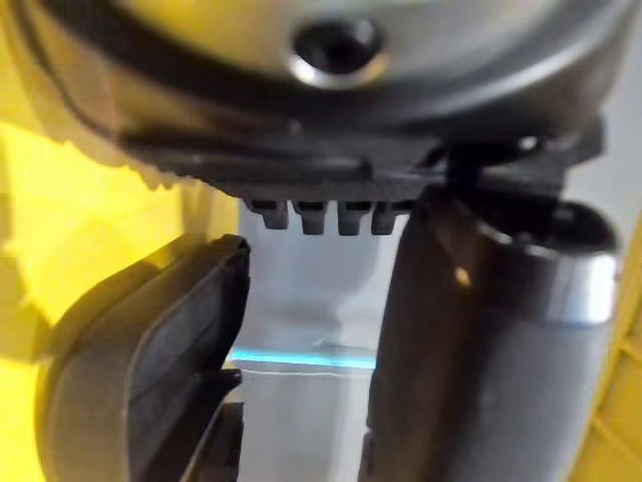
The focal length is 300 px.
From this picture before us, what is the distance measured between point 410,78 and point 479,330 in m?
0.037

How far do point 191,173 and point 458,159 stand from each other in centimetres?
4.9

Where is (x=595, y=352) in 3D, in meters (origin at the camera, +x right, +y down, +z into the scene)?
(0.036, 0.013, 0.042)

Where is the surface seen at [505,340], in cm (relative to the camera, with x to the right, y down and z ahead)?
(2.5, 1.2, 4.3)

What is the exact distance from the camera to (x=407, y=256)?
6.6 centimetres

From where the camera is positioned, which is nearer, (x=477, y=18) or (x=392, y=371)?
(x=477, y=18)

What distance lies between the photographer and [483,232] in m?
0.044

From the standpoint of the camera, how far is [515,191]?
4.9 centimetres

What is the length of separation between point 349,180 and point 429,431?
0.161ft

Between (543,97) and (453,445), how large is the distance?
2.23 inches

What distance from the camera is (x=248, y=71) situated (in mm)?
42

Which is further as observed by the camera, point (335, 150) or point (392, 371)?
point (392, 371)

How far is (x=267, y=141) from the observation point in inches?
1.84

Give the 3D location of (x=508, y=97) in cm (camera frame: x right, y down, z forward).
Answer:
(2.5, -2.2, 4.2)

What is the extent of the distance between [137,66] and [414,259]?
5.7 cm

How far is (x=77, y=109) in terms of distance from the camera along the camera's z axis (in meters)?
0.061

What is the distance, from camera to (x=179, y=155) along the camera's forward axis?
51 millimetres

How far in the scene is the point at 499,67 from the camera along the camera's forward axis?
0.040 meters

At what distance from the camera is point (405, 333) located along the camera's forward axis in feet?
0.211

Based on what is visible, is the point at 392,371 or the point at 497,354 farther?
the point at 392,371
